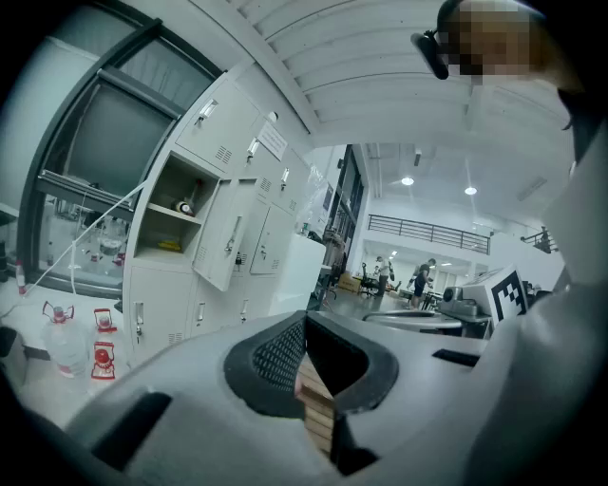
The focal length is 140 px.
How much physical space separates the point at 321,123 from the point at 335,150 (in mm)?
946

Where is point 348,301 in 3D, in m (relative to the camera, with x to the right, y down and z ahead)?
(1.082, 1.533, 3.327)

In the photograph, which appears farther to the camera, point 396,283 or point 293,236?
point 396,283

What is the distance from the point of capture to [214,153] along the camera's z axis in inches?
20.16

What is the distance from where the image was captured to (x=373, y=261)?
5.391m

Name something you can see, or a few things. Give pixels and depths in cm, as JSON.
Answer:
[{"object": "locker door", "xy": [225, 244], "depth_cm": 48.2}]

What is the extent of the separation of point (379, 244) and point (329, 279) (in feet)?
12.862

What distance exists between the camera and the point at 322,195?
145.9 cm

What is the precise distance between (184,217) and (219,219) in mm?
173

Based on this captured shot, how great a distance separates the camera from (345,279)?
452.3cm

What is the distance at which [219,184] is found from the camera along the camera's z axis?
22.65 inches

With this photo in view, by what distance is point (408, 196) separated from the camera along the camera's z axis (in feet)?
17.068

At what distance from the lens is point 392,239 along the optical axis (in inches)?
207.21

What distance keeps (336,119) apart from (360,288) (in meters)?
4.582

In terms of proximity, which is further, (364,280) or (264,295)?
(364,280)

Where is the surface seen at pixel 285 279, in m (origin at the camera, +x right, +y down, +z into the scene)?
(-0.146, 0.301, 1.058)

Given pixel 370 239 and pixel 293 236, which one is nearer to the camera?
pixel 293 236

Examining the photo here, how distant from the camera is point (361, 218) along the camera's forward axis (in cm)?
525.1
